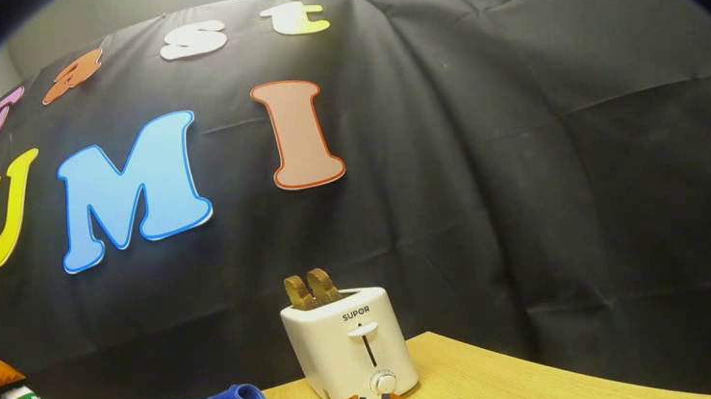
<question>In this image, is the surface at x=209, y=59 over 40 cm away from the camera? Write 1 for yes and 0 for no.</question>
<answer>1</answer>
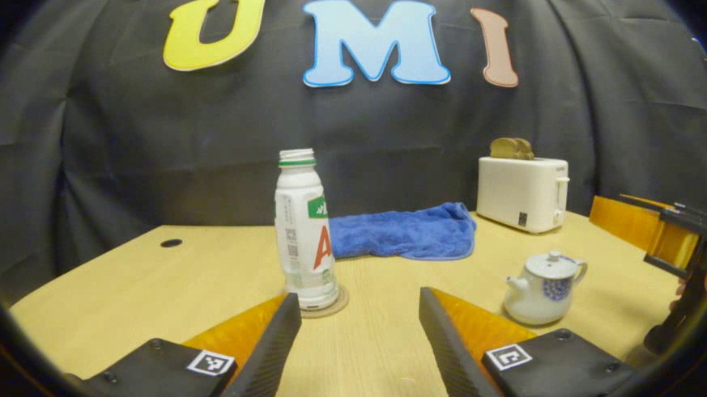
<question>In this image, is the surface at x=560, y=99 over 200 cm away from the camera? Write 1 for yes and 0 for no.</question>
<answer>0</answer>
